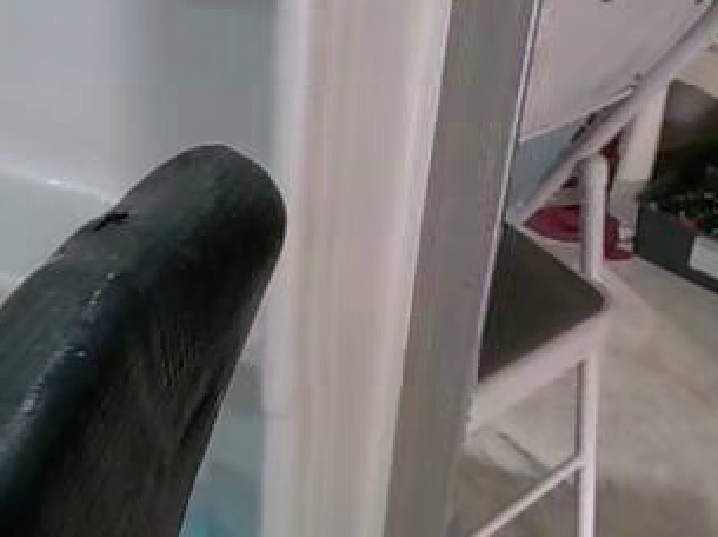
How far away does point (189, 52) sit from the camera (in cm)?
39.3

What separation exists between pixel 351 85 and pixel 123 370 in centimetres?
24.4

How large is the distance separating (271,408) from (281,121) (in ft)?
0.393

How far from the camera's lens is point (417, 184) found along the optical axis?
0.363 meters

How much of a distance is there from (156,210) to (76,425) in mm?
28

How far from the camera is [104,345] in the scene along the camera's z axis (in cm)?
7.0

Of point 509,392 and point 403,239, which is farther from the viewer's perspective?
point 509,392

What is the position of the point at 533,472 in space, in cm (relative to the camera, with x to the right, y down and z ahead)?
(21.7, 25.1, 119.5)

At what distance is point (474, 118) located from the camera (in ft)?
1.193

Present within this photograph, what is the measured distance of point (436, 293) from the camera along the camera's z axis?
0.407m

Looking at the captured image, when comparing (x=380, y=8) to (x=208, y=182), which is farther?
(x=380, y=8)

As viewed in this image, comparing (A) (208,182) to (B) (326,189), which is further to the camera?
(B) (326,189)

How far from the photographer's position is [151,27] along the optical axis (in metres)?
0.393

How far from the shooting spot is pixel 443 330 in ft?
1.383

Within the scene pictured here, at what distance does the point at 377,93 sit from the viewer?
0.315m

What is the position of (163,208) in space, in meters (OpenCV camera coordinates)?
(-0.017, -0.006, 0.089)

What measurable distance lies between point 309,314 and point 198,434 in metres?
0.256

